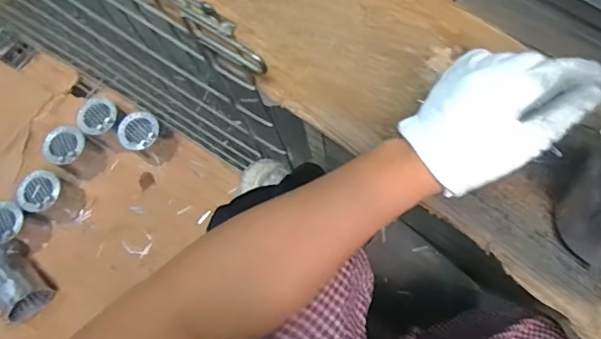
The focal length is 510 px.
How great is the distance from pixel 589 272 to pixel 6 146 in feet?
4.164

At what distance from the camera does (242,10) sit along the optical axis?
0.540m

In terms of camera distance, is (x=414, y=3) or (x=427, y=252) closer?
(x=414, y=3)

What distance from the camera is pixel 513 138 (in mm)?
339

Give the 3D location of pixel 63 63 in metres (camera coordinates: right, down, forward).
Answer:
(-0.579, -0.262, 1.329)

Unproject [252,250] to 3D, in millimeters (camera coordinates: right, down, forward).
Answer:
(-31, 55, 351)

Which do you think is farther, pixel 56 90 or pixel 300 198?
pixel 56 90

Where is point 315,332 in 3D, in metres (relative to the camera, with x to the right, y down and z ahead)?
(0.014, 0.132, 0.418)

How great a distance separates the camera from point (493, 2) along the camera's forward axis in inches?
18.89

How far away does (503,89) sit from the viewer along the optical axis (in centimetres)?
33.4

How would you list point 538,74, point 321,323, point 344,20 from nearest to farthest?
point 538,74 → point 321,323 → point 344,20

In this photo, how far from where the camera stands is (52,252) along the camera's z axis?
3.872 ft

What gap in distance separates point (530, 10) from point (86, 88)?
113.6 cm

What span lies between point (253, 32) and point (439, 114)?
9.80 inches

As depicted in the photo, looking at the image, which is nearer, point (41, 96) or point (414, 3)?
point (414, 3)

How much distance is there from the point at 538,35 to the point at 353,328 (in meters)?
0.323

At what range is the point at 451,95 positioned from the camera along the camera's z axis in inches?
14.00

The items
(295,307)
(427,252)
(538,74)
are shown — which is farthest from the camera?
(427,252)

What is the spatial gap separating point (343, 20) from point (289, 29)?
0.057m

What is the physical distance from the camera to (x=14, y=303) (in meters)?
1.069

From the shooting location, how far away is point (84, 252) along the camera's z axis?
1194mm

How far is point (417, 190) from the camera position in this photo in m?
0.367

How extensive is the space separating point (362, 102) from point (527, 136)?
0.621 ft
